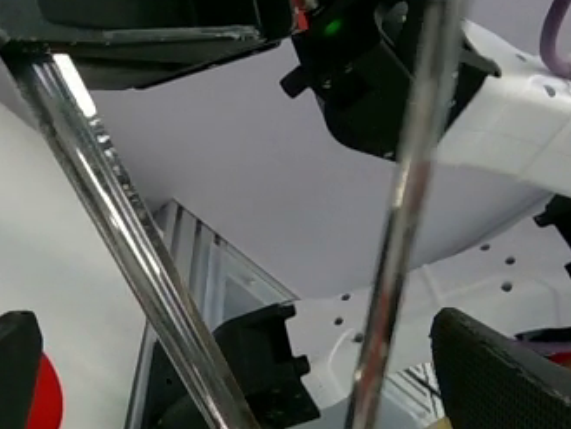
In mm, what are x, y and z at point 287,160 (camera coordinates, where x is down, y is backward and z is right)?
(-60, -769, 1)

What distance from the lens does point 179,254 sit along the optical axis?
73.0 cm

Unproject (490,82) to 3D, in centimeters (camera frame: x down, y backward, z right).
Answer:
(-6.0, -31.9, 9.2)

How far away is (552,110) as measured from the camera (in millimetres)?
342

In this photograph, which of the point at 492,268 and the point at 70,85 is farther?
the point at 492,268

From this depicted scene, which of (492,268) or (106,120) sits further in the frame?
(106,120)

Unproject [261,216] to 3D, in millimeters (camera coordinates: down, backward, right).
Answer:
(3, -812, -30)

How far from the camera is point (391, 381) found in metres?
0.95

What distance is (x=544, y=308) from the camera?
452mm

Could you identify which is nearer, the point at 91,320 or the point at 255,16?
the point at 255,16

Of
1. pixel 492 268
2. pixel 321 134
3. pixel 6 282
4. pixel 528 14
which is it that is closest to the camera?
pixel 492 268

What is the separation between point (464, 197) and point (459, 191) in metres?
0.01

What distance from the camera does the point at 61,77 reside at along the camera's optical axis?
134 mm

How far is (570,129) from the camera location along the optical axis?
35.2 centimetres

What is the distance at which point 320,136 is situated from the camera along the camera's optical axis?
0.76 metres

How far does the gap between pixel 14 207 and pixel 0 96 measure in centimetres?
14.6

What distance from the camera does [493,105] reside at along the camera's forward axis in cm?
32.8

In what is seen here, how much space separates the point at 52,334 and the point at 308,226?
0.39 metres

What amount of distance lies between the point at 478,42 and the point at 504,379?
25.4cm

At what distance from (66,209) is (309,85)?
0.40 meters

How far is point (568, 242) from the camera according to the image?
456mm

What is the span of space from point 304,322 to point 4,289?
230mm

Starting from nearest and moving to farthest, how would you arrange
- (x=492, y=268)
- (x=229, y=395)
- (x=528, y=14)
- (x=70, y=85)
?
(x=70, y=85)
(x=229, y=395)
(x=492, y=268)
(x=528, y=14)
